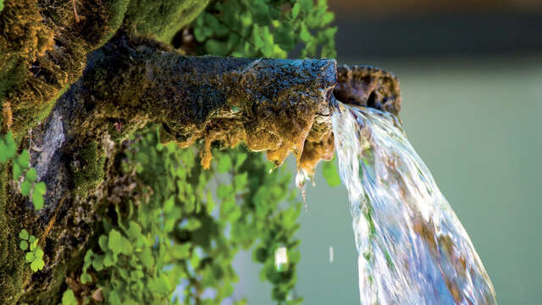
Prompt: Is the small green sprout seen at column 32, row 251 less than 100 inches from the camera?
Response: Yes

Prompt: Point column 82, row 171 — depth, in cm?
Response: 117.7 centimetres

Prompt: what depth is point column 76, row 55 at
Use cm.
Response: 106.5 centimetres

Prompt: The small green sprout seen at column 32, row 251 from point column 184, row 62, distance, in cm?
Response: 29.0 centimetres

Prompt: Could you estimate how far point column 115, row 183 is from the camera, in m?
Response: 1.352 metres

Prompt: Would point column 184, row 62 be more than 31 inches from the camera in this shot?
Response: Yes

